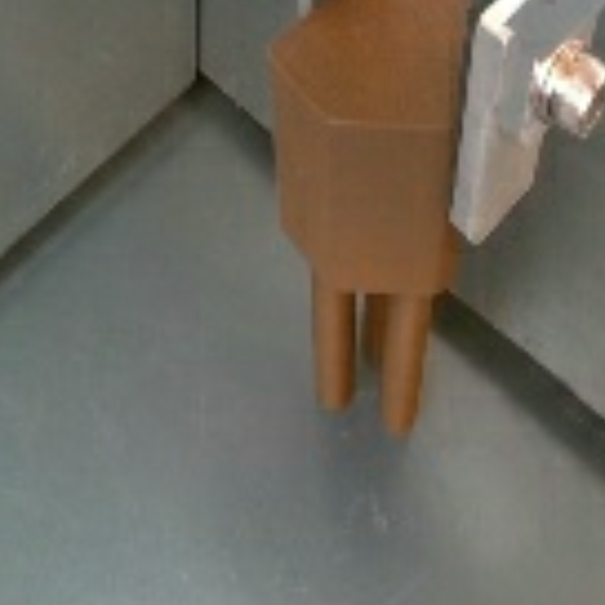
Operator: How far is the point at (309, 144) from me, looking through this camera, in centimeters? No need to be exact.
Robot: 14 centimeters
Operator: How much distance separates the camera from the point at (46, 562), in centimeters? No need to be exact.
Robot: 20 centimeters
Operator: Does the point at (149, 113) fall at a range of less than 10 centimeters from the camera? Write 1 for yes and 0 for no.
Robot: 0
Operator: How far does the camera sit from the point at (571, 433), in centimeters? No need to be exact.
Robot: 21 centimeters
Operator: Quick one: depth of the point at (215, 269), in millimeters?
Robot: 239 millimeters
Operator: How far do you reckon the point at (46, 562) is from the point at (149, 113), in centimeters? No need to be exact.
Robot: 12 centimeters
